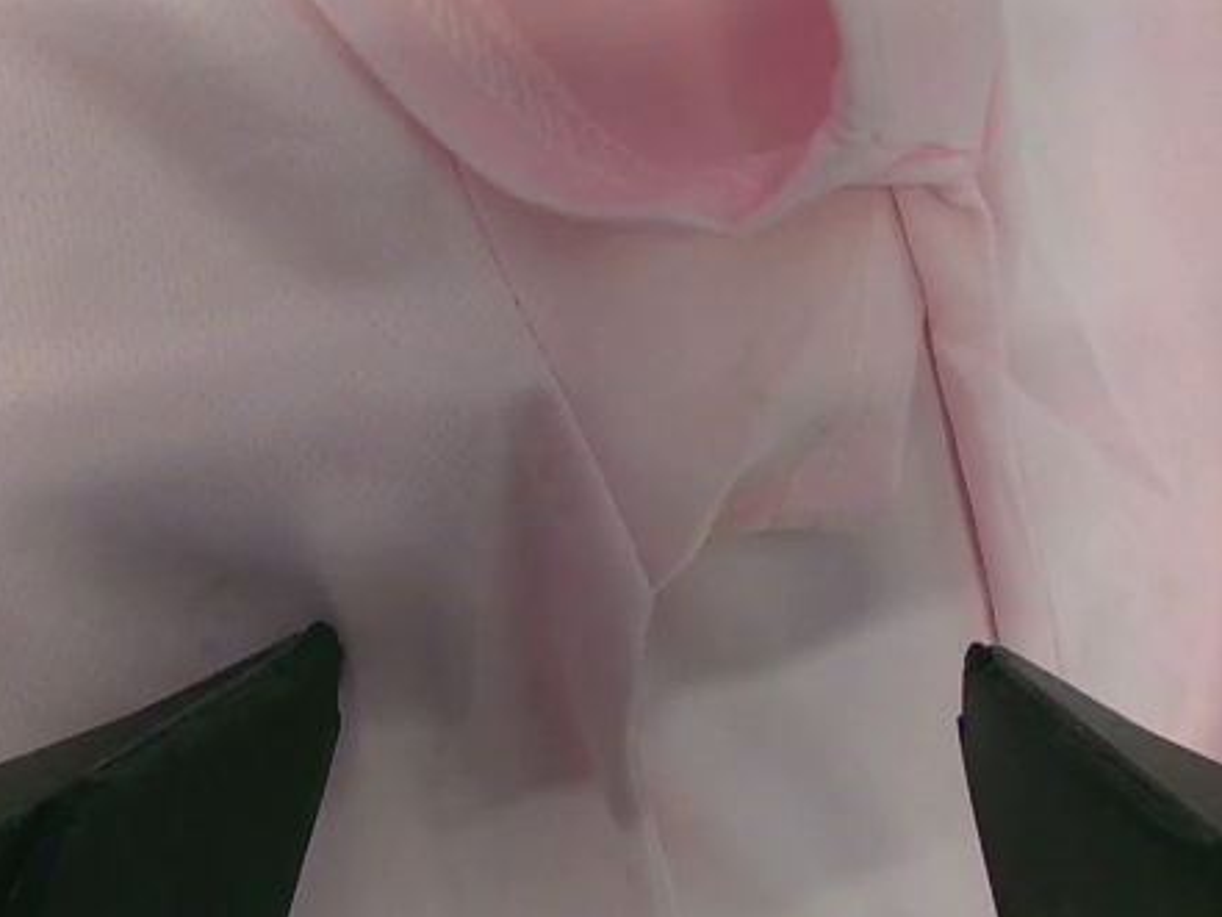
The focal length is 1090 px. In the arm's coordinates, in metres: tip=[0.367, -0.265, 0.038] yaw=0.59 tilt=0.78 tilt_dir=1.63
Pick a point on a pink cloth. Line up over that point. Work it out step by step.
Pink cloth: at (683, 297)
Spot straight below the gripper: (601, 627)
Offset right in the image ≈ 0.013 m
Offset up in the image ≈ 0.049 m
Image right, in the arm's axes = (cos(yaw), sin(yaw)) = (cos(0.59), sin(0.59)) = (0.831, 0.556)
Image up, in the arm's axes = (-sin(yaw), cos(yaw)) = (-0.556, 0.831)
Move = offset right × image right + offset up × image up = 0.013 × (0.831, 0.556) + 0.049 × (-0.556, 0.831) = (-0.016, 0.048) m
Target = tip + move = (0.367, -0.265) + (-0.016, 0.048) = (0.351, -0.217) m
Distance to move = √((-0.016)² + 0.048²) = 0.051 m
Lined up already (within 0.02 m)? 0.051 ≥ 0.02, so no
